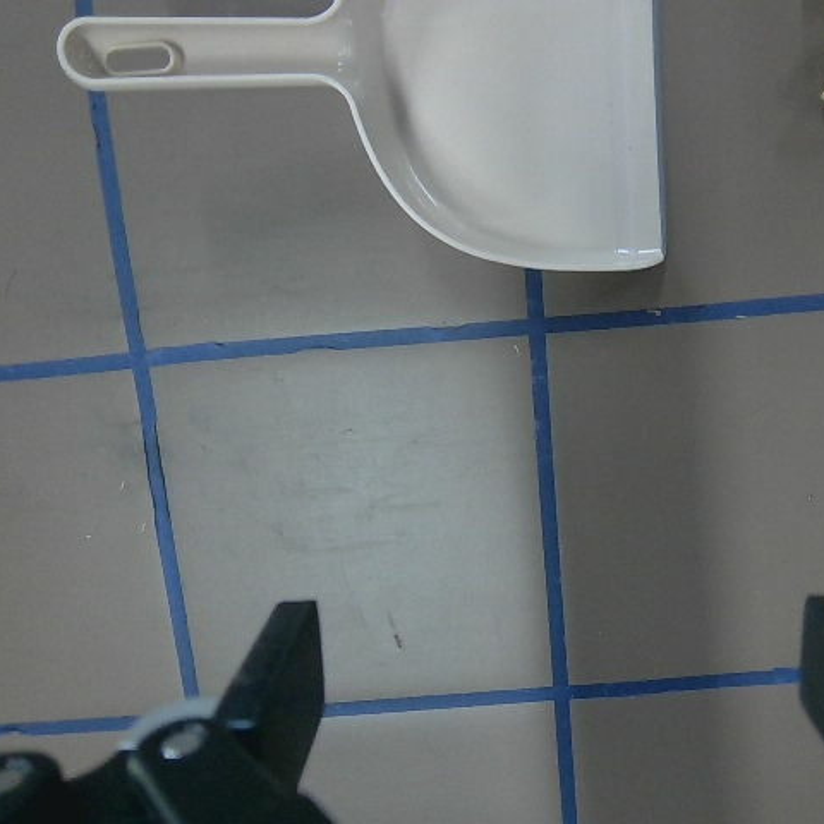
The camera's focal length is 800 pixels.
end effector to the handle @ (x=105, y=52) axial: 235 millimeters
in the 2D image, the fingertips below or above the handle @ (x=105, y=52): below
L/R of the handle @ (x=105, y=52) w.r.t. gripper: left
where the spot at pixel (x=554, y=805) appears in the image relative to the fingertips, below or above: below
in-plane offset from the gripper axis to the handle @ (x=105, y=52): 197 millimeters to the left, 155 millimeters up
